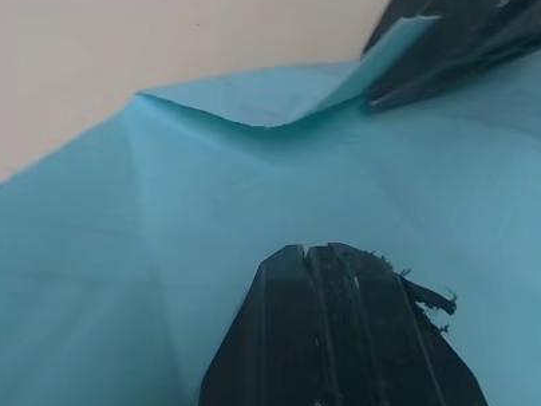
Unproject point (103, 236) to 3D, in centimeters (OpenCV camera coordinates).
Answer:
(-3.0, 0.6, 9.6)

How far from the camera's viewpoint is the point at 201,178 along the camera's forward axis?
0.351 feet

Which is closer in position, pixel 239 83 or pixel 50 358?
pixel 50 358

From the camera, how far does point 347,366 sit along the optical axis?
0.196ft

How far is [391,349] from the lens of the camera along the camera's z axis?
62 millimetres

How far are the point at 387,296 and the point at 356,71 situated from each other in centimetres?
5.6

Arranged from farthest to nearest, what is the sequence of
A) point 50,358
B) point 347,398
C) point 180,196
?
point 180,196
point 50,358
point 347,398

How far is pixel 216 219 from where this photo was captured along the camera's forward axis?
0.10 m

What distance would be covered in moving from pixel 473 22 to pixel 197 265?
2.66 inches

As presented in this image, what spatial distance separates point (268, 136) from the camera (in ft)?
0.37

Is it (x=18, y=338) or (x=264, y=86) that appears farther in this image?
(x=264, y=86)

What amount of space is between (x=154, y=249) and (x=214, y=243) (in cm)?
1.1

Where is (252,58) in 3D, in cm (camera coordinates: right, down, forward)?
(-0.5, -3.6, 13.4)

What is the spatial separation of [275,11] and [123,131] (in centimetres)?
6.0

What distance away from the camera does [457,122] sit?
118 mm

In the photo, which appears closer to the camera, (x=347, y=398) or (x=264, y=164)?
(x=347, y=398)

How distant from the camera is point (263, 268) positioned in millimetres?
77

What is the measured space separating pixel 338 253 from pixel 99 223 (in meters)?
0.05

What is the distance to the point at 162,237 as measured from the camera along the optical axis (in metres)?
0.10

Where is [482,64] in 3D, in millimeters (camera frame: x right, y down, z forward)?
(45, -29, 112)

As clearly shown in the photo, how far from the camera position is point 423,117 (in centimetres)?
11.9

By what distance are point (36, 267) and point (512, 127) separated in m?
0.10

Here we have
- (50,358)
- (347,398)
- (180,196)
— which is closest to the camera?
(347,398)
